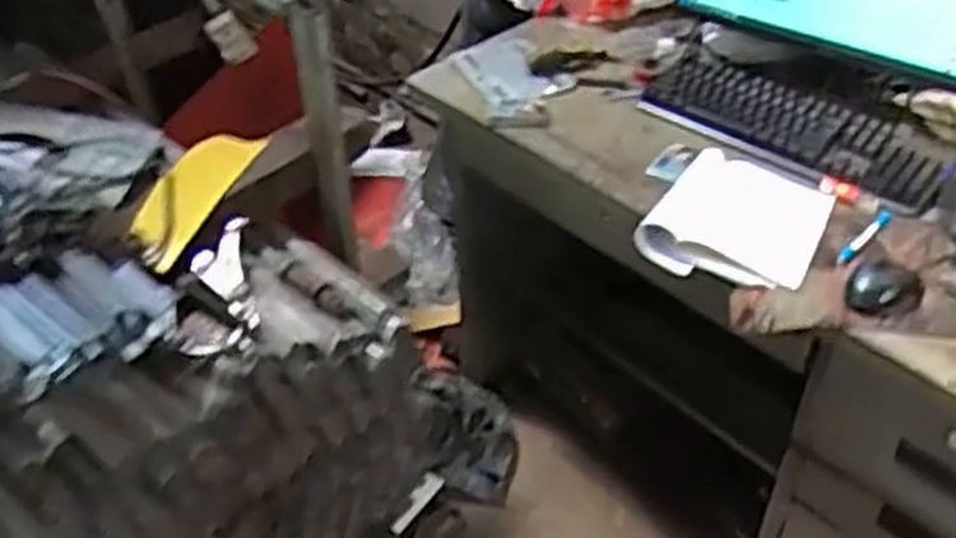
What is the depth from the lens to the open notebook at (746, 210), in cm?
127.5
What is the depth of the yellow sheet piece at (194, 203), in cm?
134.3
